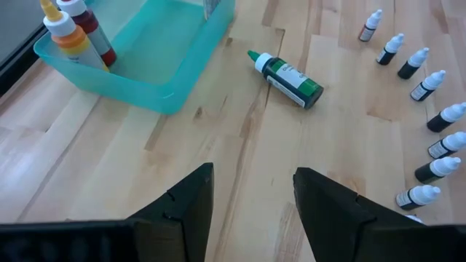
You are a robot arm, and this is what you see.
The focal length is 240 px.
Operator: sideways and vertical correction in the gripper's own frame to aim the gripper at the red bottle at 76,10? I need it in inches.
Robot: 7.8 to the left and 3.9 up
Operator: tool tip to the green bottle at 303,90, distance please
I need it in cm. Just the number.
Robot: 21.0
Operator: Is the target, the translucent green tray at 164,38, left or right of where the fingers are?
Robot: left
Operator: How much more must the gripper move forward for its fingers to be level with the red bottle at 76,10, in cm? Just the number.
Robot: 21.3
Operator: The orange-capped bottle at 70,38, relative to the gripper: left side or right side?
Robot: left
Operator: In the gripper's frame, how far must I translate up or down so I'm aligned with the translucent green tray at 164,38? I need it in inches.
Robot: 2.7 up
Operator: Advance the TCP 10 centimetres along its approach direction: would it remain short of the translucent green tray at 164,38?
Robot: Yes
